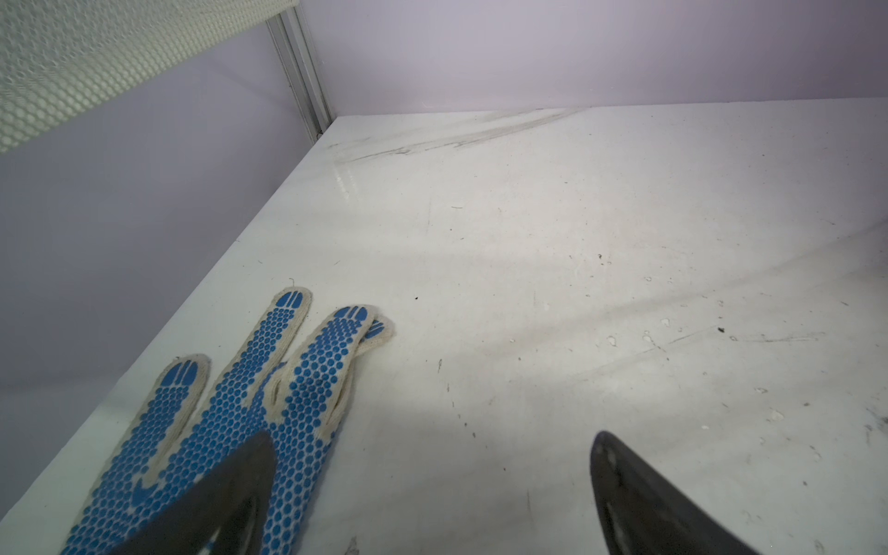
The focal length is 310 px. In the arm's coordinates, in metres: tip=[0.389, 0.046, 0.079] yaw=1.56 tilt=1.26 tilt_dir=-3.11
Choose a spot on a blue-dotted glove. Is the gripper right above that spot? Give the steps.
Blue-dotted glove: at (288, 399)
Where the gripper would land: (451, 503)
Gap right in the image ≈ -0.077 m
Gap up in the image ≈ 0.039 m
Image right, in the arm's axes = (cos(yaw), sin(yaw)) = (cos(1.56), sin(1.56)) = (0.011, 1.000)
Image up, in the arm's axes = (-sin(yaw), cos(yaw)) = (-1.000, 0.011)
Move = gap right * image right + gap up * image up = -0.077 * (0.011, 1.000) + 0.039 * (-1.000, 0.011) = (-0.040, -0.077) m
Target = tip + move = (0.389, 0.046) + (-0.040, -0.077) = (0.349, -0.031) m
Length of the move = sqrt((-0.040)^2 + (-0.077)^2) = 0.087 m
Lined up (within 0.02 m)? 0.087 >= 0.02, so no
